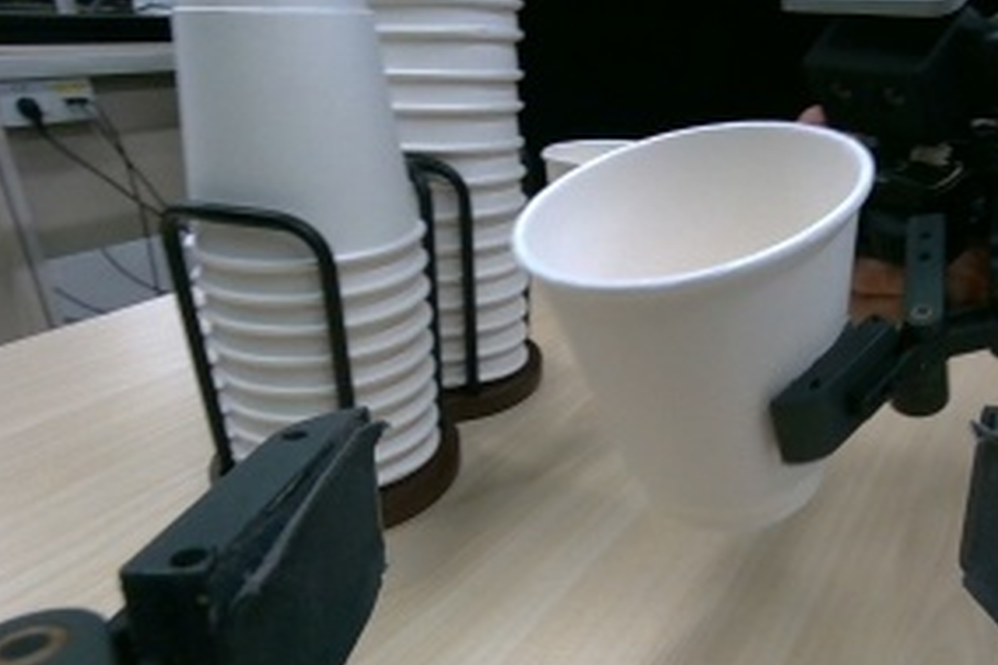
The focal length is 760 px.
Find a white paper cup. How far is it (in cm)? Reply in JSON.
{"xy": [688, 243], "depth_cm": 22.8}
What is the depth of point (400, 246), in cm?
27.4
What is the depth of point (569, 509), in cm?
31.9
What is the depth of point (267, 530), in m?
0.073
